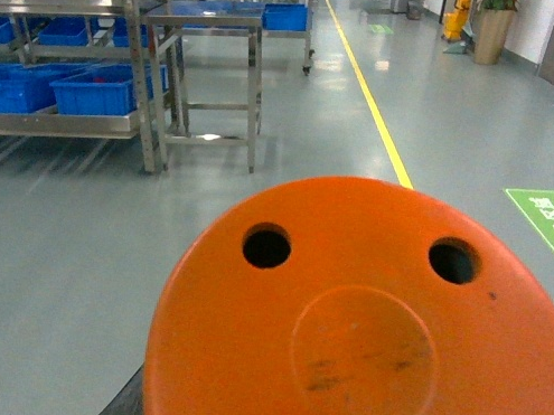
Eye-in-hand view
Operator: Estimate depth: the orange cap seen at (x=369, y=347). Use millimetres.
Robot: 71 millimetres
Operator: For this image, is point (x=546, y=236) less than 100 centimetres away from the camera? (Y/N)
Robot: N
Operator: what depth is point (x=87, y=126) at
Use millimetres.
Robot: 2069 millimetres
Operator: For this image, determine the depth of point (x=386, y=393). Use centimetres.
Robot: 6.7 centimetres
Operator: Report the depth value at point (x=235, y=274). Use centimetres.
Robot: 7.9 centimetres
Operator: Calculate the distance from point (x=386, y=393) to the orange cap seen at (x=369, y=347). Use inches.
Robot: 0.3 inches
